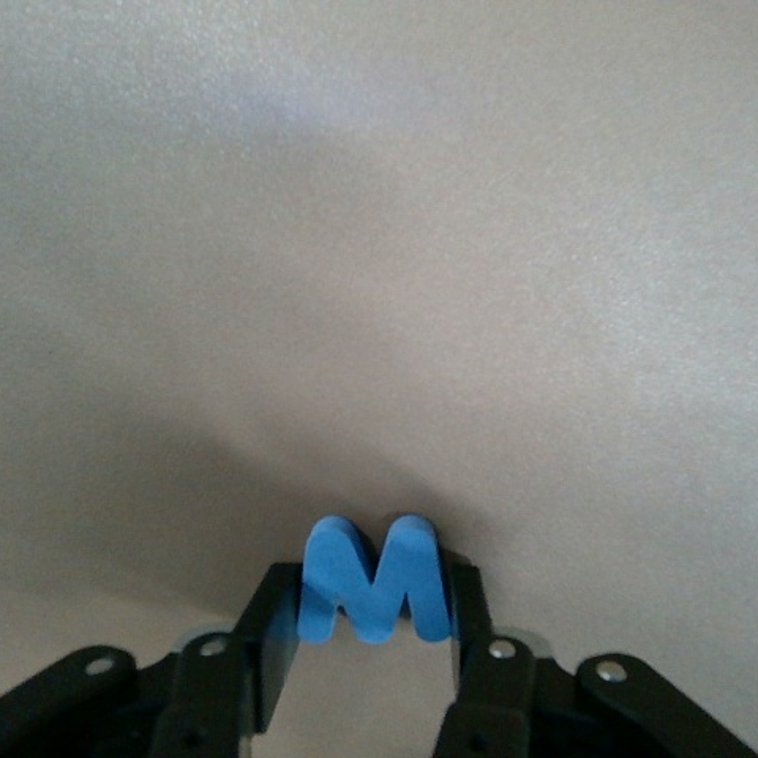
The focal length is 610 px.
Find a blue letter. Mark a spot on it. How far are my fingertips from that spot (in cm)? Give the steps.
Where the fingertips would meet: pixel (374, 617), depth ≈ 16.4 cm
Blue letter: pixel (335, 564), depth ≈ 14.1 cm
Forward = object depth - fingertip depth = 14.1 - 16.4 = -2.3 cm
Right of the fingertips ≈ -0.7 cm
Down from the fingertips ≈ -2.1 cm
Distance = √(forward² + right² + down²) = √((-2.3)² + (-0.7)² + (-2.1)²) = 3.2 cm
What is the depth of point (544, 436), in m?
0.148
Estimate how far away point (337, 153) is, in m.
0.133
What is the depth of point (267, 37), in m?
0.127
